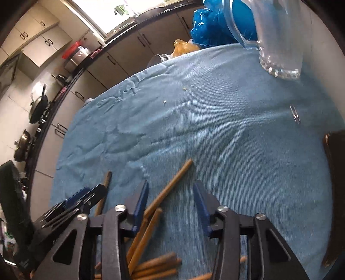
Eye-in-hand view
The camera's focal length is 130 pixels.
the spot at (184, 215) camera distance	11.8 centimeters
lens-to-spot at (171, 69) distance	23.3 centimeters
additional distance the spot at (96, 131) beyond the spot at (235, 176)	14.8 centimeters
